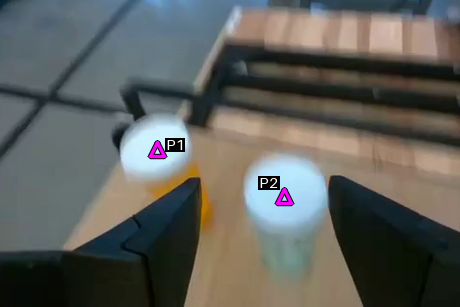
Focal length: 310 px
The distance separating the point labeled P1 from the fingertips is 4 centimetres.
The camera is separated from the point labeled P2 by 9 centimetres.
